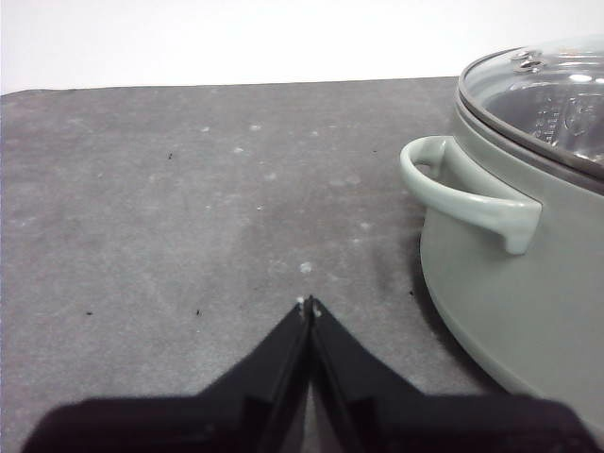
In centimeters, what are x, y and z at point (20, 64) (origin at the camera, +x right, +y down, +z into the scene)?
(-45.3, -25.5, 67.2)

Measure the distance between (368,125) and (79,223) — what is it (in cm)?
35.7

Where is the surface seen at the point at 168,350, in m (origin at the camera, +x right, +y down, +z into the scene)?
(-0.085, 0.075, 0.261)

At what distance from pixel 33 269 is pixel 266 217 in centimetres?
18.4

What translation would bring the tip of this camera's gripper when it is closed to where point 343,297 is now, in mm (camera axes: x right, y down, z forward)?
(24, 22, 165)

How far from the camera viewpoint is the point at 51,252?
1.126 feet

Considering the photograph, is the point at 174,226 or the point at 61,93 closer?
the point at 174,226

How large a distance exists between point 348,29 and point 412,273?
1.707ft

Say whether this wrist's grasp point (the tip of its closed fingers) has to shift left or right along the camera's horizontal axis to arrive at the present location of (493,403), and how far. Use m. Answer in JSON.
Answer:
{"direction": "right", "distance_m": 0.024}

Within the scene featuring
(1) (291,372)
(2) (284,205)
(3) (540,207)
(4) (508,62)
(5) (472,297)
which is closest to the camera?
(1) (291,372)

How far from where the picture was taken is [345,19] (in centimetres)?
69.0

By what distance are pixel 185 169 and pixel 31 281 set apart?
193 millimetres

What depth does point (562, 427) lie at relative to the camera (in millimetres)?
52

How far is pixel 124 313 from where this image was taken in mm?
287

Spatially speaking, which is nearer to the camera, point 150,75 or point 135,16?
point 135,16

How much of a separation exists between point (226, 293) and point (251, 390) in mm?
227

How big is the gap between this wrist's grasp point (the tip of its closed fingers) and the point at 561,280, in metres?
0.10

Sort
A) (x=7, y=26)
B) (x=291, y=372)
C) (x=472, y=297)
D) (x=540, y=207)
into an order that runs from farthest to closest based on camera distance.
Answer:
(x=7, y=26) > (x=472, y=297) > (x=540, y=207) > (x=291, y=372)

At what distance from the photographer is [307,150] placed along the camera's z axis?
1.647 ft

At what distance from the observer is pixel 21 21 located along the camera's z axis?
64.1 cm

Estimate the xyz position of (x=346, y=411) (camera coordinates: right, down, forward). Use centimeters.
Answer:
(0.6, 3.1, 7.3)

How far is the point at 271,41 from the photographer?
2.279 feet

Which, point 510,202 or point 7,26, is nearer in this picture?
point 510,202

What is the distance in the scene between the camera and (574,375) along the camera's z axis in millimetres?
175

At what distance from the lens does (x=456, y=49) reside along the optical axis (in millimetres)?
736

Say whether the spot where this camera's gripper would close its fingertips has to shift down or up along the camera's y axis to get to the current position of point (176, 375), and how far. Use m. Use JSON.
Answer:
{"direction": "down", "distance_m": 0.058}

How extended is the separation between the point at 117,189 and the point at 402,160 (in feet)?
1.08
